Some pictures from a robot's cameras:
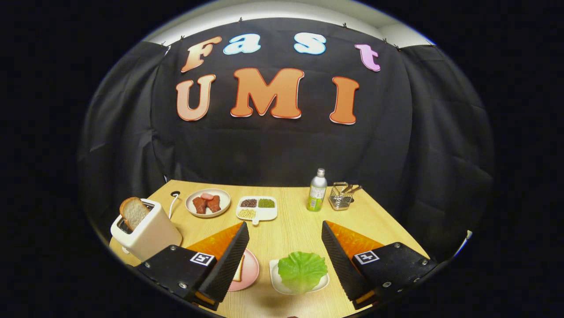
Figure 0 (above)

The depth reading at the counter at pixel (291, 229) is 46 centimeters.
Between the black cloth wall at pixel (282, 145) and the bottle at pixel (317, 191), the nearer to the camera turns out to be the bottle.
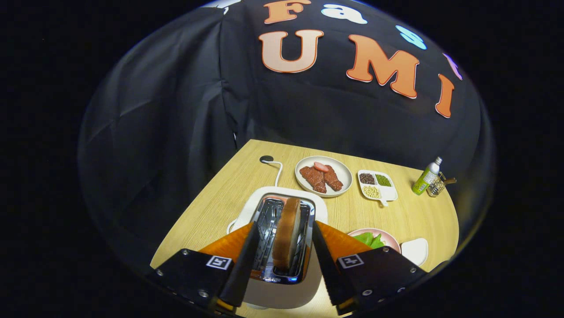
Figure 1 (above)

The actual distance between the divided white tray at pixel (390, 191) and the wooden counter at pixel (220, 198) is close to 59 centimeters.
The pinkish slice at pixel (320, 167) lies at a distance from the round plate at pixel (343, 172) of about 10 centimeters.
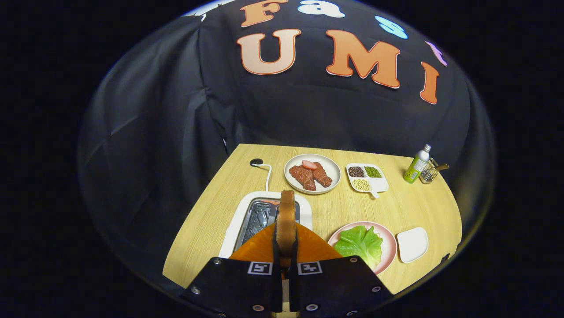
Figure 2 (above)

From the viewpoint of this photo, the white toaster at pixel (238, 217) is 21 centimeters away.
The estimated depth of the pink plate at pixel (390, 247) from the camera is 24 centimeters.
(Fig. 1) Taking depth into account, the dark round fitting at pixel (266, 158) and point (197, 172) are 49 centimeters apart.
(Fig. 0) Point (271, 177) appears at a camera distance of 84 centimeters.
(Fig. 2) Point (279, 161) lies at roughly 60 centimeters from the camera.
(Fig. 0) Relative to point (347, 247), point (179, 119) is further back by 63 centimeters.
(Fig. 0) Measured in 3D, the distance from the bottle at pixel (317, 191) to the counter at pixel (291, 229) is 19 centimeters.
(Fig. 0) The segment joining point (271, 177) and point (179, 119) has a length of 77 centimeters.
